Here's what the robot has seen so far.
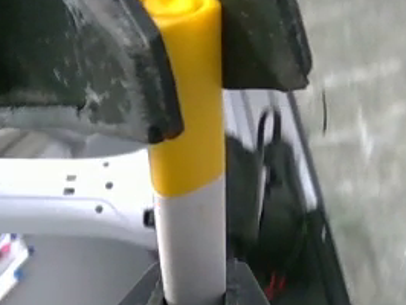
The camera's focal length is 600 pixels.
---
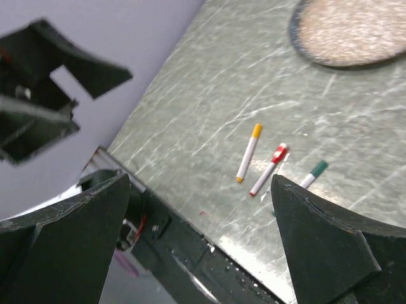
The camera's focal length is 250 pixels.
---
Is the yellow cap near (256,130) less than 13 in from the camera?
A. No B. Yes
A.

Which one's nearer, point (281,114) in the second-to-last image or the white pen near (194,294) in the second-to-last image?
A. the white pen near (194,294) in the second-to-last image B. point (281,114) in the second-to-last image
A.

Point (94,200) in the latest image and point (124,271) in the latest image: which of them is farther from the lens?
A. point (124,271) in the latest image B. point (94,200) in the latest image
A.

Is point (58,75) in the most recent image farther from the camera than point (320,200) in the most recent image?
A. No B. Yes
B.

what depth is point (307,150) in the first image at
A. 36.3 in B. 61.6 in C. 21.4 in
C.

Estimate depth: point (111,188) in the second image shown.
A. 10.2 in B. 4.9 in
B.

